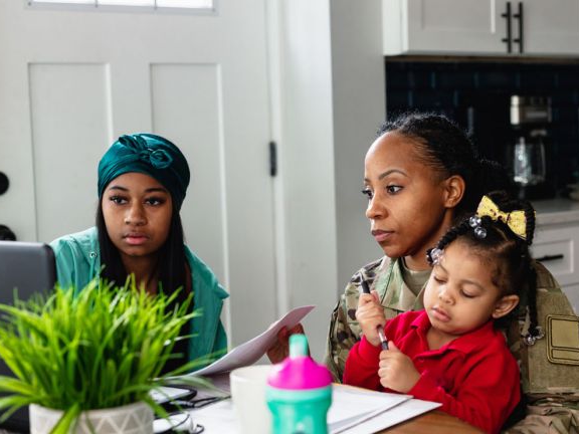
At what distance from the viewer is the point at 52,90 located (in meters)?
2.77

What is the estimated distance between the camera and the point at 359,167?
9.58 feet

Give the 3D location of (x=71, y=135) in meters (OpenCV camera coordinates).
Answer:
(-0.69, -0.26, 2.79)

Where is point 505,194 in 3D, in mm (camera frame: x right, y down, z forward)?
(406, -43, 1626)

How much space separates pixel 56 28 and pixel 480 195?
159cm

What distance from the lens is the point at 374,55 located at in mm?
2973

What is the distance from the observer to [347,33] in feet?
9.54

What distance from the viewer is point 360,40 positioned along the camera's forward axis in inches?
116

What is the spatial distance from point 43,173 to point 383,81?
3.82 feet

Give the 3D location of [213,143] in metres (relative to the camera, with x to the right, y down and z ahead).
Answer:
(-0.26, -0.26, 3.05)

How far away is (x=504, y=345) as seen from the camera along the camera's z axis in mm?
1509

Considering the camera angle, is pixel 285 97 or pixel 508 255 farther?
pixel 285 97

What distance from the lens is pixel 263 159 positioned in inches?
123

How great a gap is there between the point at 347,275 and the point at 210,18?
39.5 inches

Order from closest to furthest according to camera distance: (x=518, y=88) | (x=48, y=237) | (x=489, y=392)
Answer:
(x=489, y=392) < (x=48, y=237) < (x=518, y=88)

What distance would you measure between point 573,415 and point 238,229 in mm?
1817

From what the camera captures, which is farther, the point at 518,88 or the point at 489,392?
the point at 518,88

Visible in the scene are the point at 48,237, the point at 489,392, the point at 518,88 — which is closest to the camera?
the point at 489,392

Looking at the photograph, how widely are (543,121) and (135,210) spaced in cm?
209

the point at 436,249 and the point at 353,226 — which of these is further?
the point at 353,226

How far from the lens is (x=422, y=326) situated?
1579 mm

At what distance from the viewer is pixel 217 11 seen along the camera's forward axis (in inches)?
119

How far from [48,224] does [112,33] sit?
65 centimetres
